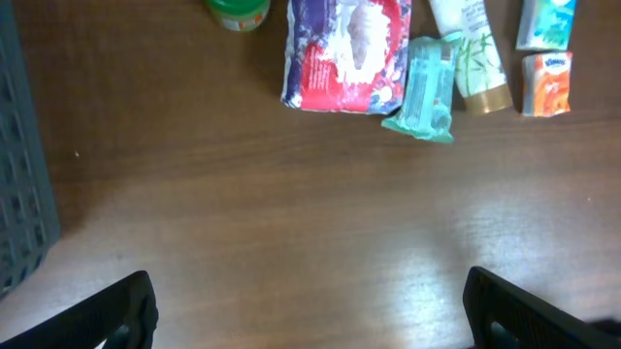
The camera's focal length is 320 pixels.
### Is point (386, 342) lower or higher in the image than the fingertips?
In the image, point (386, 342) appears lower than the fingertips.

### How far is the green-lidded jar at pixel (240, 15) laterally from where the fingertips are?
About 6.7 cm left, I think.

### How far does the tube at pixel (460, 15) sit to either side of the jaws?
Best guess: 16.7 cm right.

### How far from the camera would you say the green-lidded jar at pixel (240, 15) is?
I'd say 28.9 cm.

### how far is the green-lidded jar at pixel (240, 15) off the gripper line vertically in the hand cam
Approximately 7.8 cm up.

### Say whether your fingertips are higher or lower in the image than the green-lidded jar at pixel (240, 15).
The fingertips are lower in the image.

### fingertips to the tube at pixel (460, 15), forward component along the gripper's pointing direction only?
Still 32.5 cm.

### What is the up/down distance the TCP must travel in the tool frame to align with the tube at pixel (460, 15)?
8.0 cm up.

